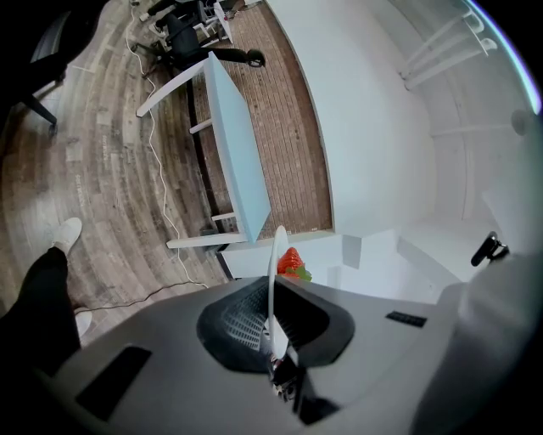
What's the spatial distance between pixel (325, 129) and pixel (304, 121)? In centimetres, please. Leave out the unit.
26.5

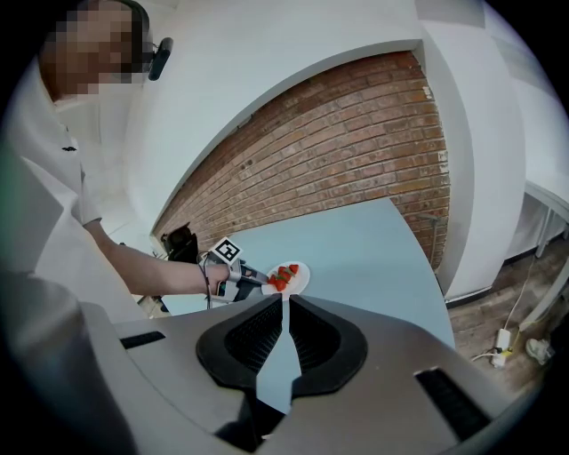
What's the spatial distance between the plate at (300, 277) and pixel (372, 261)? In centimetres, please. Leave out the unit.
20.3

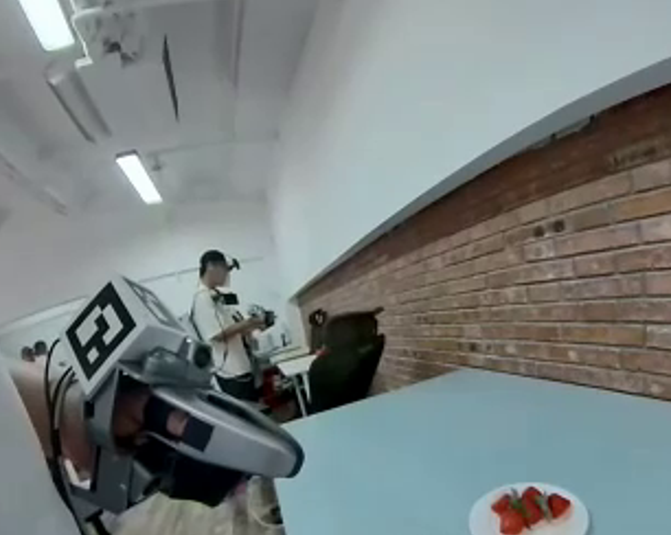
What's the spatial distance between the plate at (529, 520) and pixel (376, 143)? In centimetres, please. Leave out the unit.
154.0

